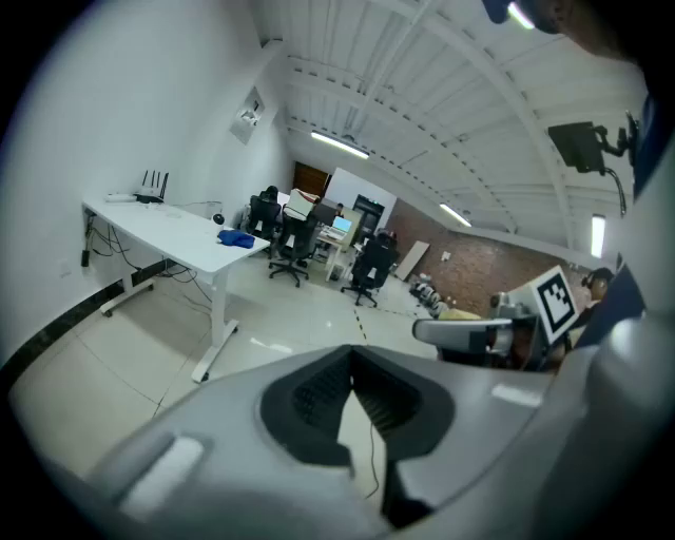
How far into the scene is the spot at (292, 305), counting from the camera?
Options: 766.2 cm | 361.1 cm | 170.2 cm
170.2 cm
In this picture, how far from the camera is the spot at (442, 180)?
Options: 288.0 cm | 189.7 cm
288.0 cm
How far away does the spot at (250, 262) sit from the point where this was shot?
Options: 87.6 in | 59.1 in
87.6 in
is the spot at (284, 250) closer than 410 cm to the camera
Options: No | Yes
Yes
